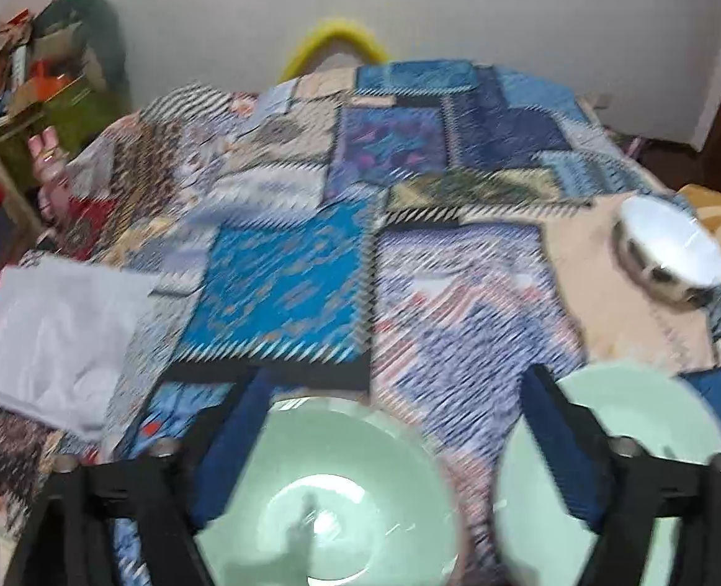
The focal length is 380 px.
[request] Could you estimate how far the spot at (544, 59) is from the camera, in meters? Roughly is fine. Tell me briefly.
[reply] The range from the camera to the spot at (544, 59) is 1.30 meters.
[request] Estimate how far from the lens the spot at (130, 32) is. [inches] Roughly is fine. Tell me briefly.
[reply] Measured from the camera, the spot at (130, 32) is 42 inches away.
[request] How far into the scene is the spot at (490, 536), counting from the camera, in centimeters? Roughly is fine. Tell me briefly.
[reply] From the lens, the spot at (490, 536) is about 20 centimeters away.
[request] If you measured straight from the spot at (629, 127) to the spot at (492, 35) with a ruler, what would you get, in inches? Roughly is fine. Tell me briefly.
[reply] distance from the spot at (629, 127) to the spot at (492, 35) is roughly 39 inches
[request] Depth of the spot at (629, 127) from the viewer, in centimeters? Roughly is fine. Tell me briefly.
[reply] Looking through the camera, the spot at (629, 127) is about 154 centimeters away.
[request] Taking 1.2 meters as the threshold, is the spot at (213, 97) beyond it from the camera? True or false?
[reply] false
